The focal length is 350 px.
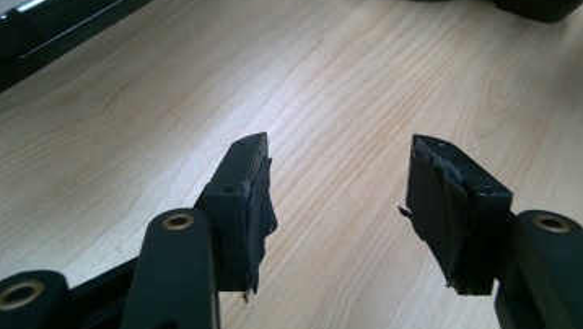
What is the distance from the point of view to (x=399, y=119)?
0.782 feet

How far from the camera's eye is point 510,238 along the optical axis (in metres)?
0.07

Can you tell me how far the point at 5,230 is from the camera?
16.1 centimetres

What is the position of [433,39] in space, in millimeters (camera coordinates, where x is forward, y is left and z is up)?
(276, -114, 100)

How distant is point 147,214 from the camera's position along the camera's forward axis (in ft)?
0.58

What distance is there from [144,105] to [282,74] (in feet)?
0.28

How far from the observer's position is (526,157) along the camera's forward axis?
255 mm

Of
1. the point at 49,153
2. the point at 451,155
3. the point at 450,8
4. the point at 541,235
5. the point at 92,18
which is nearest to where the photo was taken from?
the point at 541,235

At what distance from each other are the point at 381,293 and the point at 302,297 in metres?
0.04

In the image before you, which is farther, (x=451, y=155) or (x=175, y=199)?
(x=175, y=199)

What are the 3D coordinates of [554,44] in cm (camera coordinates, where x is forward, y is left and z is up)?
(31.5, -24.5, 11.1)

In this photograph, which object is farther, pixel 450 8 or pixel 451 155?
pixel 450 8

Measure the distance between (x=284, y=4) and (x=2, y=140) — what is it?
18.6cm

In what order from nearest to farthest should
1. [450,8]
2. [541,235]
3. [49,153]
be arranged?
[541,235] < [49,153] < [450,8]

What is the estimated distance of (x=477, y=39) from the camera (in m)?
0.29

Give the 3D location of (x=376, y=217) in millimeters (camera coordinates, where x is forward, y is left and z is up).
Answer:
(208, -51, -31)

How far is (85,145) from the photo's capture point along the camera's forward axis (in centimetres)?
18.2

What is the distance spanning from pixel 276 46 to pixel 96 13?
0.10 meters

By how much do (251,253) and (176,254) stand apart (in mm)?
22

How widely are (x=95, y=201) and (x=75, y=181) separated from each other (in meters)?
0.01

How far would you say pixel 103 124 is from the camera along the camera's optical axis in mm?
189

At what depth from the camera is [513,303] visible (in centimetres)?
6.8

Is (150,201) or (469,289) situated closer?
(469,289)
